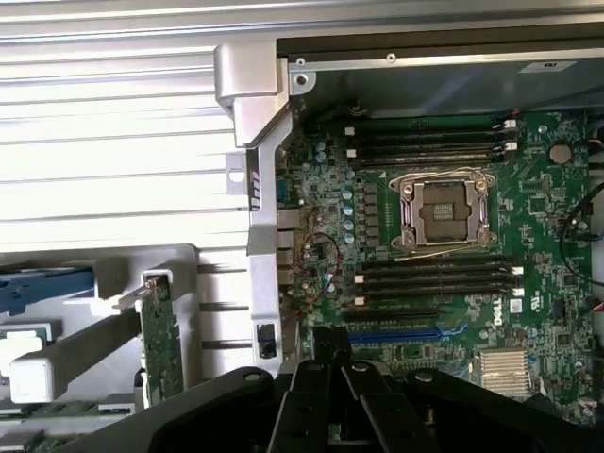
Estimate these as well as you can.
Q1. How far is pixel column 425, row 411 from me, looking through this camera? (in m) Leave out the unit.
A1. 0.097

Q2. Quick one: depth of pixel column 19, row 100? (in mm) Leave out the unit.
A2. 378

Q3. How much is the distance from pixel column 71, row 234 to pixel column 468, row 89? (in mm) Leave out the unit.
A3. 395

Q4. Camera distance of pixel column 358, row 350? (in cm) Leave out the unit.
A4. 36.0

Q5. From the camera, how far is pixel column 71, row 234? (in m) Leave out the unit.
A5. 0.381

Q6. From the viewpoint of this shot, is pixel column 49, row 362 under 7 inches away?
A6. no

